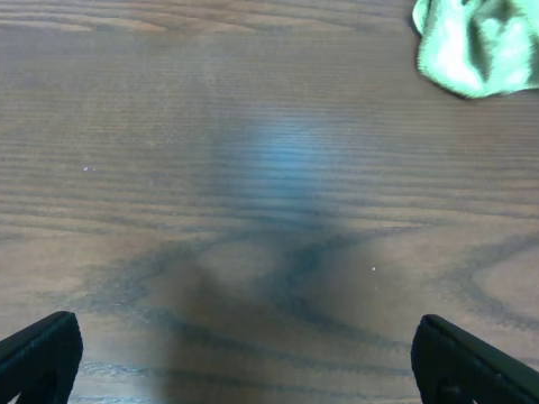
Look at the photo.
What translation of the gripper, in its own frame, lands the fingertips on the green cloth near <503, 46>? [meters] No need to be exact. Right by 0.20 meters / up by 0.06 meters / forward by 0.24 meters
